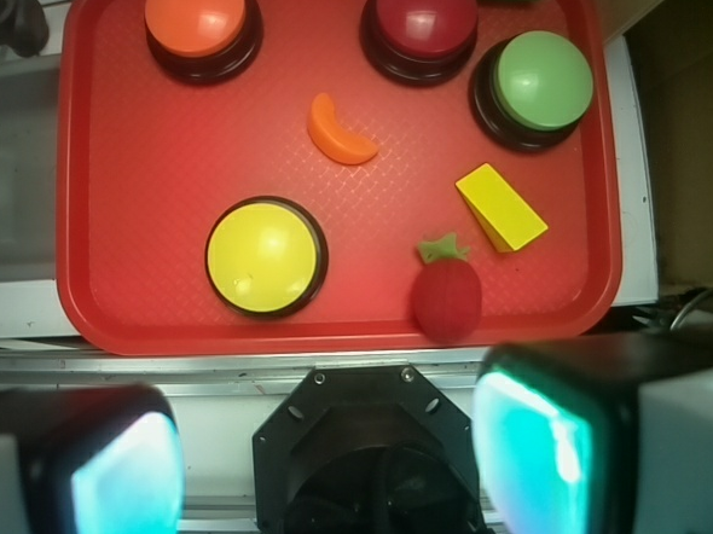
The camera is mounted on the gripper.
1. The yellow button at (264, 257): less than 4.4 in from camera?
No.
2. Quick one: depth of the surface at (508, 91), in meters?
Approximately 0.270 m.
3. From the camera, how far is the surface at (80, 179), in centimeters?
Approximately 27.0 cm.
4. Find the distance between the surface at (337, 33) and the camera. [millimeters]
Approximately 293 mm.
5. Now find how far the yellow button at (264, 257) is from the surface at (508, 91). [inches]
Approximately 7.8 in.
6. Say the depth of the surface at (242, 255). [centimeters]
Approximately 24.8 cm.
